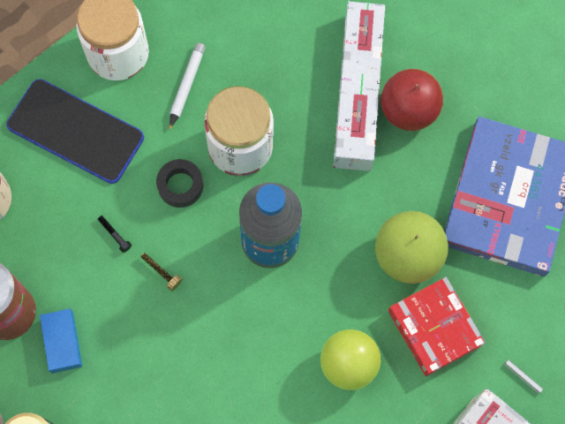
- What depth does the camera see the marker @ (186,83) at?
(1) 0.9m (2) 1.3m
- 2
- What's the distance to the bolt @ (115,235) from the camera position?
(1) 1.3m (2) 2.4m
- 1
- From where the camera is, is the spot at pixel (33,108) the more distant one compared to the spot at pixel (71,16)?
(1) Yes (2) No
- 2
